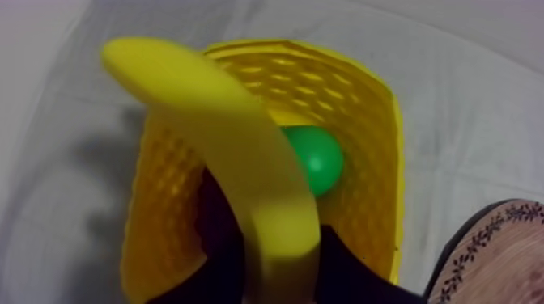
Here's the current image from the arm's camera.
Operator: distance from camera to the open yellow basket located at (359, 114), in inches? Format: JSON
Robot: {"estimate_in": 11.0}
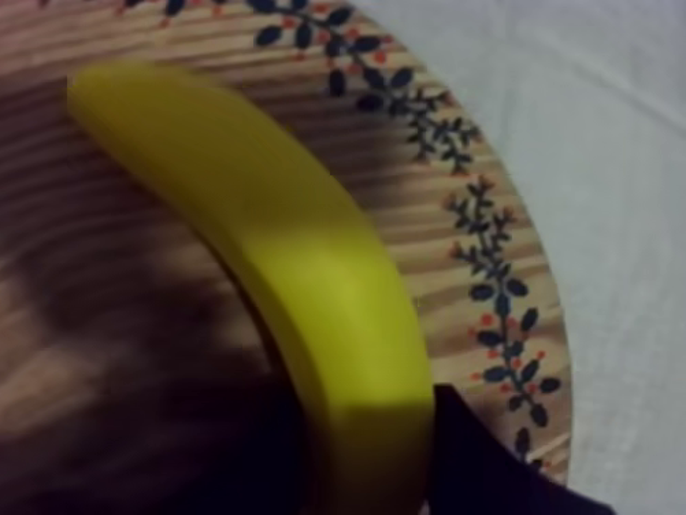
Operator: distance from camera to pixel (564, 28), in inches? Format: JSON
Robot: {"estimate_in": 7.5}
